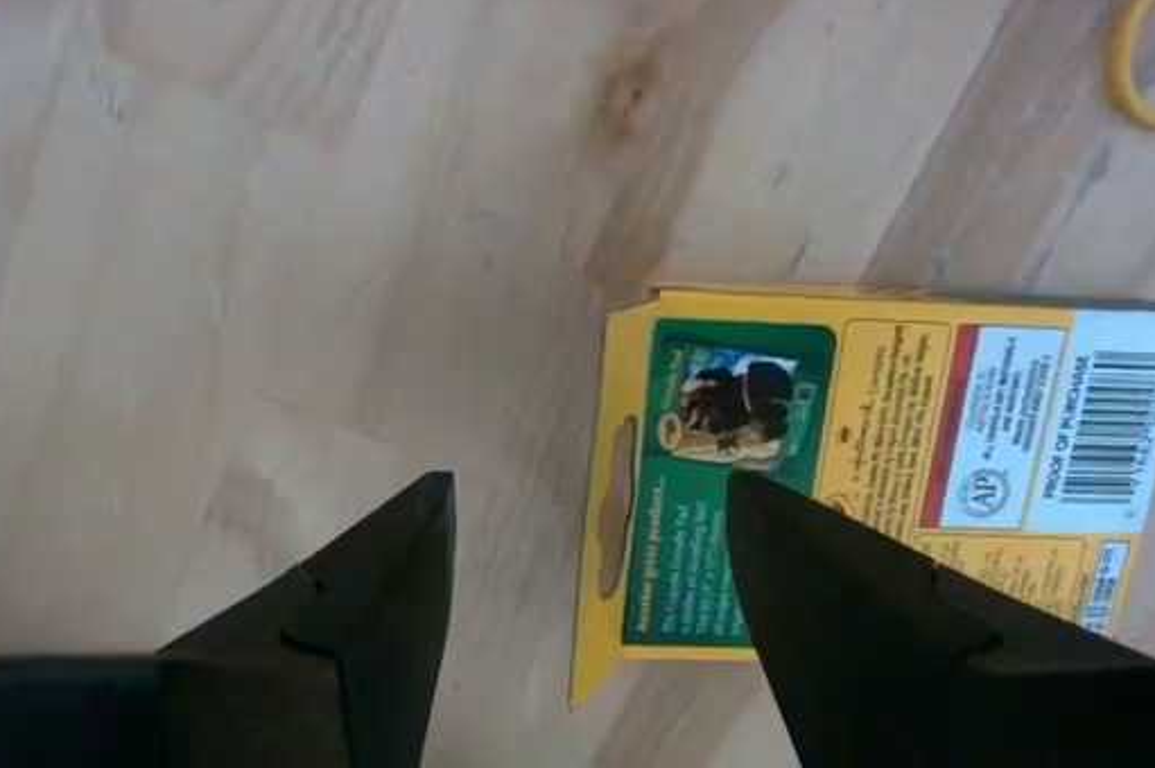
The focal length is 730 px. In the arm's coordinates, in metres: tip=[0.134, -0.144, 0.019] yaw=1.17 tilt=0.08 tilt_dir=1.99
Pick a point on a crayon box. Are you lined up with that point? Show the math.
Crayon box: at (855, 486)
Where the gripper would land: (565, 420)
Gap right in the picture ≈ 0.051 m
Gap up in the picture ≈ -0.009 m
Picture right, in the arm's axes = (cos(yaw), sin(yaw)) = (cos(1.17), sin(1.17)) = (0.390, 0.921)
Picture up, in the arm's axes = (-sin(yaw), cos(yaw)) = (-0.921, 0.390)
Move = gap right · picture right + gap up · picture up = 0.051 · (0.390, 0.921) + (-0.009) · (-0.921, 0.390) = (0.028, 0.043) m
Goal = tip + move = (0.134, -0.144) + (0.028, 0.043) = (0.162, -0.101) m
Distance to move = √(0.028² + 0.043²) = 0.051 m
Lined up (within 0.02 m)? 0.051 ≥ 0.02, so no
